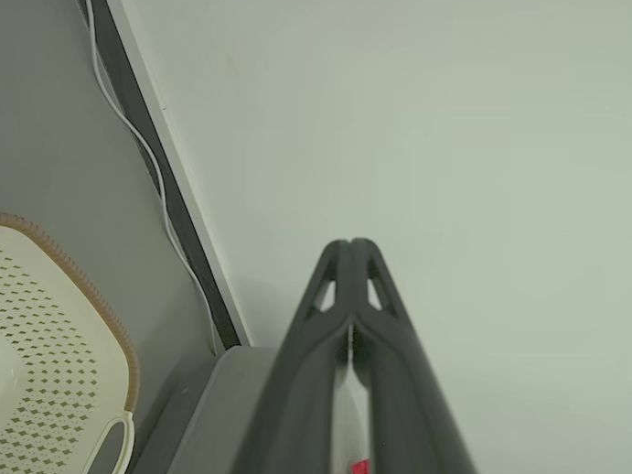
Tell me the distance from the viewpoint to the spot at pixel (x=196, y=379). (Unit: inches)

28.2 inches

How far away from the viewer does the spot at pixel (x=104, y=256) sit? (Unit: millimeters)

641 millimeters

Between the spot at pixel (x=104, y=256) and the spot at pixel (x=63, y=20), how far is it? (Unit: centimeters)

31.7 centimeters

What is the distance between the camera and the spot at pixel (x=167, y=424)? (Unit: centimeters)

66.3 centimeters

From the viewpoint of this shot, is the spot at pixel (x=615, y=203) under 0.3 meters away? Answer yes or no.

no

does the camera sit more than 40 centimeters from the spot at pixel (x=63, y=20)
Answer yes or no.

yes

